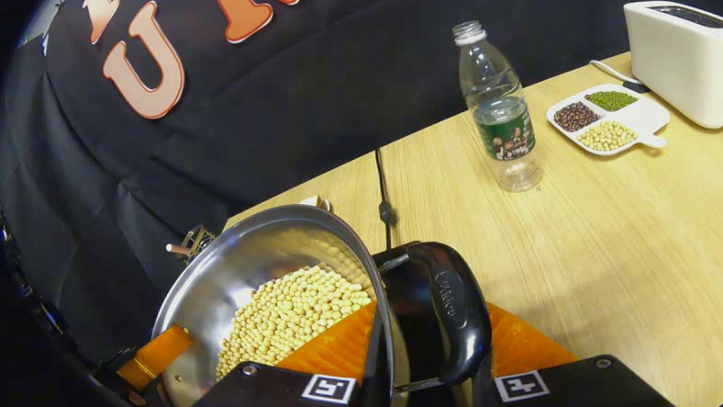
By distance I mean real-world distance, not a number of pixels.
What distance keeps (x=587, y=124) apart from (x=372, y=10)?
455 millimetres

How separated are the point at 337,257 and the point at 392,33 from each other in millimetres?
503

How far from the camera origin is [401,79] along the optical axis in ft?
1.829

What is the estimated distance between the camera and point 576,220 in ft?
0.813

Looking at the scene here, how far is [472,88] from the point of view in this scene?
25.1 centimetres

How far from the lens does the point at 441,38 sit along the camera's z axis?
19.26 inches

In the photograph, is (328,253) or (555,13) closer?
(328,253)

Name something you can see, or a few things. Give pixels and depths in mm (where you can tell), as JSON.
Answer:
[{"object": "black cable", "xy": [383, 188]}, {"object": "plastic bottle", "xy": [499, 111], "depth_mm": 254}, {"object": "white toaster", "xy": [690, 61]}, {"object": "pot", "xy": [245, 267], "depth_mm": 281}]

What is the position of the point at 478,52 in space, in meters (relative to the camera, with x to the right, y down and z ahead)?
(0.104, -0.159, 0.224)

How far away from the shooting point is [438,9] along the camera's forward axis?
17.56 inches

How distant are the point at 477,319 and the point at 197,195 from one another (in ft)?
2.814

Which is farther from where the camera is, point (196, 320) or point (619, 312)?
point (196, 320)

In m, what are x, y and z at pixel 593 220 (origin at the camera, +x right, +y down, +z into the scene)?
(0.236, 0.027, 0.235)

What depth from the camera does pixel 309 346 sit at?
102mm

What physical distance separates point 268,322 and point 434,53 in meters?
0.590

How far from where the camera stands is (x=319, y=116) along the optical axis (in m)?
0.611

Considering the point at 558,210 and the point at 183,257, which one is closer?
the point at 558,210

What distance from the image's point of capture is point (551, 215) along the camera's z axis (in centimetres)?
27.3
